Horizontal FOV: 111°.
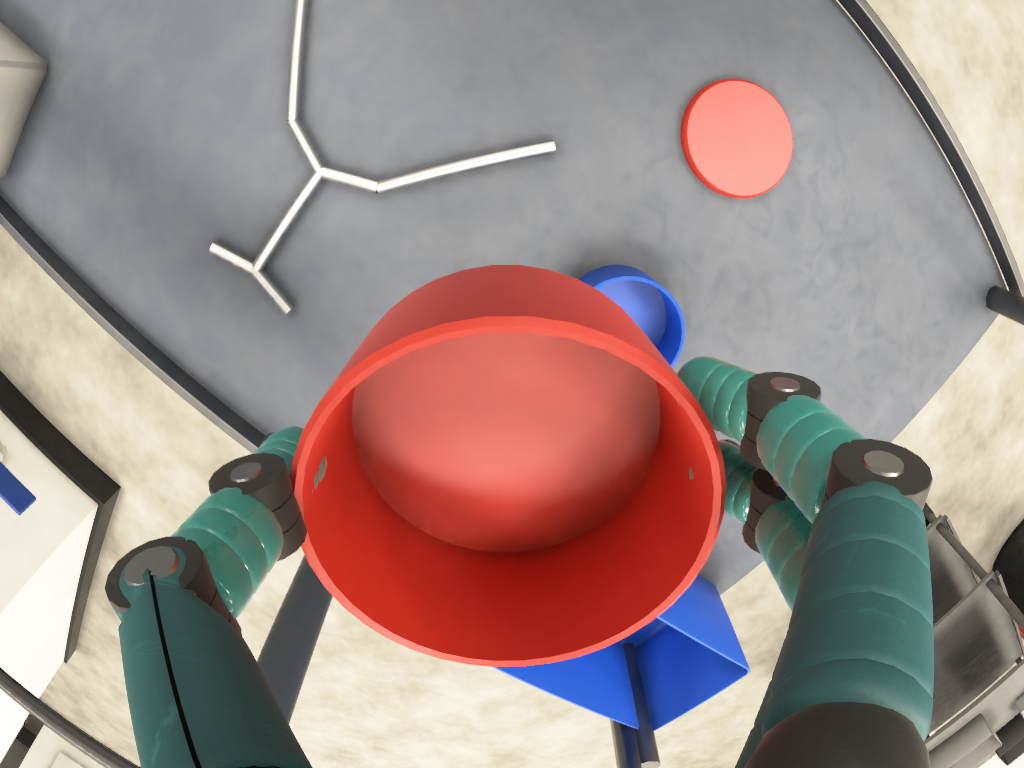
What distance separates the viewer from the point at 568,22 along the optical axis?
36.4 cm

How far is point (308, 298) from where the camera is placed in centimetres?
45.7

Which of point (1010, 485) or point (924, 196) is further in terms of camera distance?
point (1010, 485)

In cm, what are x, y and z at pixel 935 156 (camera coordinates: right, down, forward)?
(44.1, -23.7, 39.0)

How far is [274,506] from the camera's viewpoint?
0.10 metres

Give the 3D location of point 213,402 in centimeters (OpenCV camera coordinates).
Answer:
(-30.8, 1.9, 48.6)

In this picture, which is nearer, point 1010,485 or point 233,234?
point 233,234

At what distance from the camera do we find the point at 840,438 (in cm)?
7.6

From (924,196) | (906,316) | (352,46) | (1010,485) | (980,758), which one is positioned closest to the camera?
(352,46)

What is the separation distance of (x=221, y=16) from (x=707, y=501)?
1.735 ft

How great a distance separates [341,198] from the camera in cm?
42.2

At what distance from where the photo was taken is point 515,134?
1.322 ft

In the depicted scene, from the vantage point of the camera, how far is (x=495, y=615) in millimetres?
149

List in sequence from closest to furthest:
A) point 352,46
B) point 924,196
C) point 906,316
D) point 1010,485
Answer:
1. point 352,46
2. point 924,196
3. point 906,316
4. point 1010,485

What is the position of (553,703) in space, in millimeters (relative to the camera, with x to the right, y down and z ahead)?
(175, 1350, 1954)

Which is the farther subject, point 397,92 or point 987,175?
point 987,175

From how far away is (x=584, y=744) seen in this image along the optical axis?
2.12 metres

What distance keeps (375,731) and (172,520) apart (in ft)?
4.54

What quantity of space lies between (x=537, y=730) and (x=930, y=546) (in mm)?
1820

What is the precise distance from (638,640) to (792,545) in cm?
63.6

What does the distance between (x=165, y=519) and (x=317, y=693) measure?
1.04m

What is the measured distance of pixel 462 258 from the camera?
0.45 m

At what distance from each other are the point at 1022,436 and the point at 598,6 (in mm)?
2405
